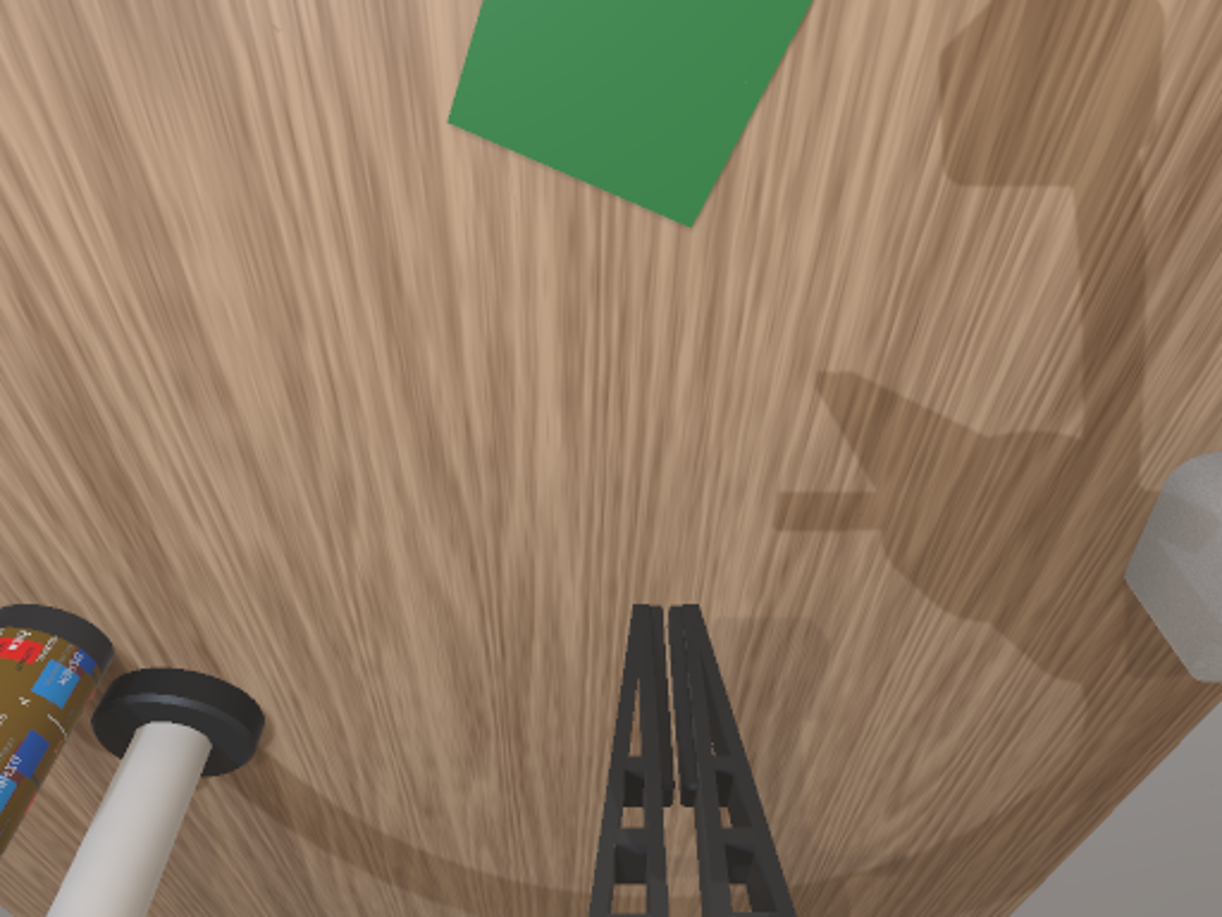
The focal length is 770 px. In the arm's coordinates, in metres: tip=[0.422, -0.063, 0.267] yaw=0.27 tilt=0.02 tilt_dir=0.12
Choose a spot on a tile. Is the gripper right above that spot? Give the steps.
Tile: at (624, 89)
Where the gripper would land: (626, 207)
Error right in the picture: about -0.002 m
Error up in the picture: about 0.039 m
Picture right, in the arm's axes = (cos(yaw), sin(yaw)) = (cos(0.27), sin(0.27)) = (0.964, 0.267)
Picture up, in the arm's axes = (-sin(yaw), cos(yaw)) = (-0.267, 0.964)
Move = error right * picture right + error up * picture up = -0.002 * (0.964, 0.267) + 0.039 * (-0.267, 0.964) = (-0.012, 0.037) m
New position = tip + move = (0.422, -0.063) + (-0.012, 0.037) = (0.410, -0.026) m
Distance to move = sqrt((-0.012)^2 + 0.037^2) = 0.039 m
Lined up (within 0.02 m)? 0.039 >= 0.02, so no
